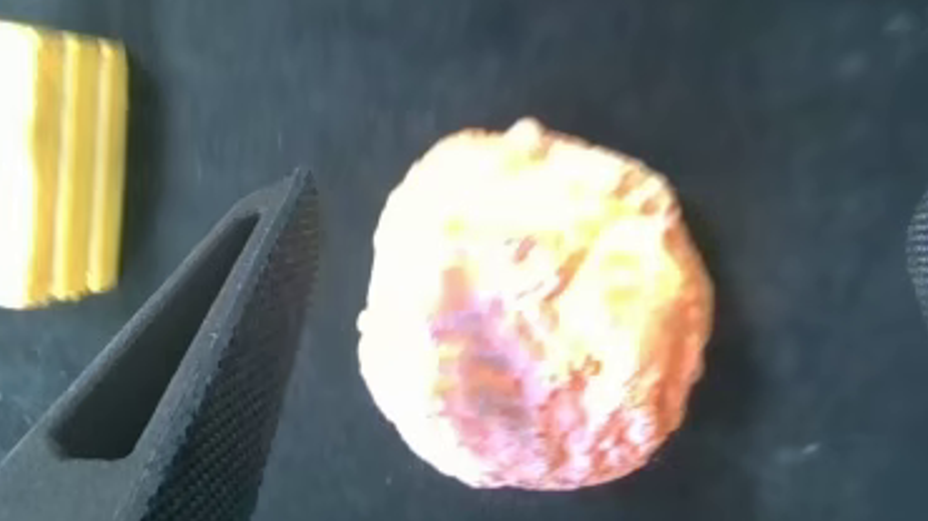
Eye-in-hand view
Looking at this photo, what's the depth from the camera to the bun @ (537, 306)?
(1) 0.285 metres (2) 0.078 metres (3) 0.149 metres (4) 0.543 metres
3

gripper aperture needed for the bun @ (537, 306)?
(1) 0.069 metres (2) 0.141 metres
1

